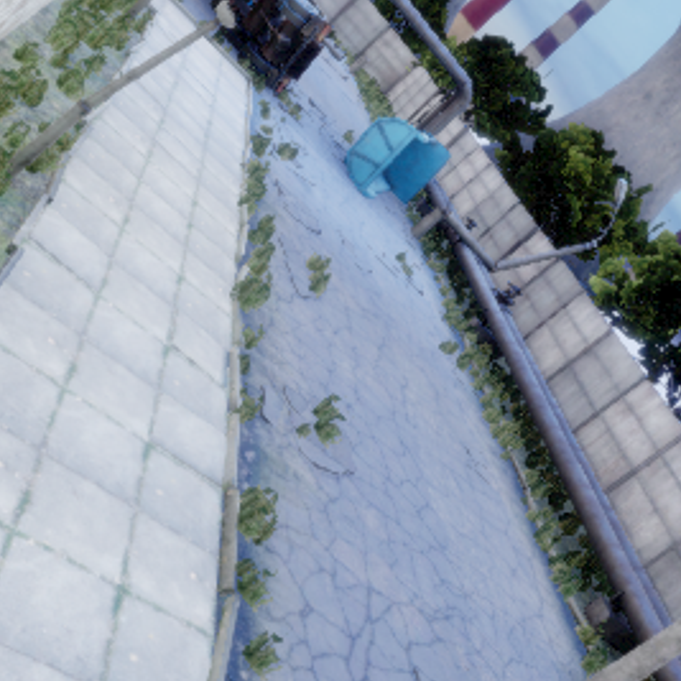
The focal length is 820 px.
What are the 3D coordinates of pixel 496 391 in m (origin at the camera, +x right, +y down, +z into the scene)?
(4.43, 1.44, 22.27)

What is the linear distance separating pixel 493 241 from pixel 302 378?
2426 centimetres

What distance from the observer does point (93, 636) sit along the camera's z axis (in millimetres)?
6587

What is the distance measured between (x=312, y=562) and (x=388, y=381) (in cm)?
731

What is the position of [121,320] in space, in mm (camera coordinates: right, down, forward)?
(-2491, -221, 10202)

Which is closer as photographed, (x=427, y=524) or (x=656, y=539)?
(x=427, y=524)

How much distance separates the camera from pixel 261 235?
1595 centimetres

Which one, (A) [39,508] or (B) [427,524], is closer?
(A) [39,508]

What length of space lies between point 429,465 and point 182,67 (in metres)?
11.6

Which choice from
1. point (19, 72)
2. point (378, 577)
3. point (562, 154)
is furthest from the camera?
point (562, 154)

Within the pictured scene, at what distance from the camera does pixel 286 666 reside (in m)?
8.03

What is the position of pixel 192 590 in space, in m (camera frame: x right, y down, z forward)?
(-1.30, 2.33, 7.80)

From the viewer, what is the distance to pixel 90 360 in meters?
9.13

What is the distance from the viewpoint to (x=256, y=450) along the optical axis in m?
10.5

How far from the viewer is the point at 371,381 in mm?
15775

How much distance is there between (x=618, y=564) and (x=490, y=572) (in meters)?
4.29

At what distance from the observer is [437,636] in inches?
424

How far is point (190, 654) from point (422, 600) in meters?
4.72

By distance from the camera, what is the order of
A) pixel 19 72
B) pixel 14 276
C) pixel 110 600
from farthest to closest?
pixel 19 72, pixel 14 276, pixel 110 600

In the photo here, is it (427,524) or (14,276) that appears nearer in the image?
(14,276)

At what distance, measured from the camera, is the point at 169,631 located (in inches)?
284

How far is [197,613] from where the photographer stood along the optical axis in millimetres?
7633

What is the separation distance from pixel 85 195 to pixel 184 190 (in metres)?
3.32
